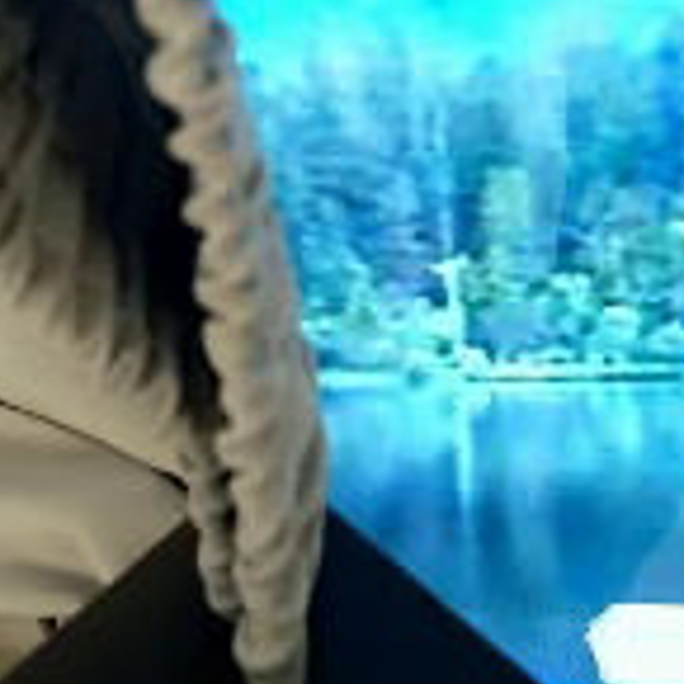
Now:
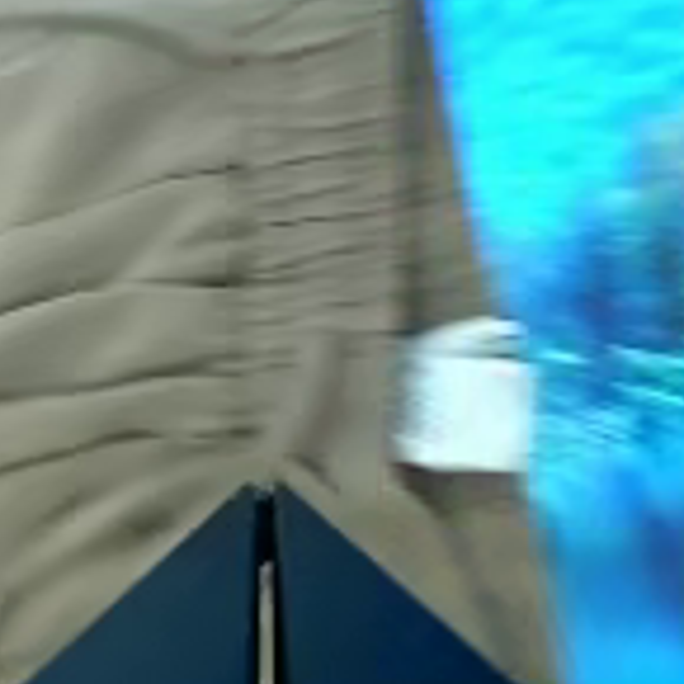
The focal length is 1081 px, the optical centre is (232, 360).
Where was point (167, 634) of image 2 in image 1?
on the gripper
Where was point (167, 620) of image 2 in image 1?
on the gripper
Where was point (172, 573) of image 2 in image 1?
on the gripper
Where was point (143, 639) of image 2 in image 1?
on the gripper
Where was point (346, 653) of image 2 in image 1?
on the gripper
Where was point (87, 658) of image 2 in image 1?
on the gripper
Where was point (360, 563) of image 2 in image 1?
on the gripper
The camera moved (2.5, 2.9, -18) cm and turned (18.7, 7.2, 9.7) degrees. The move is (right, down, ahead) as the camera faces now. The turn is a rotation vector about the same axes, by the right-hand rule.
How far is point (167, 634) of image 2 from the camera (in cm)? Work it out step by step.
Match in image 1: it moves with the camera, so can't triangulate
Depth by eye: about 13.6 cm
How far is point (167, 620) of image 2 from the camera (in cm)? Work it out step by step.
Match in image 1: it moves with the camera, so can't triangulate
Depth by eye: about 14.0 cm
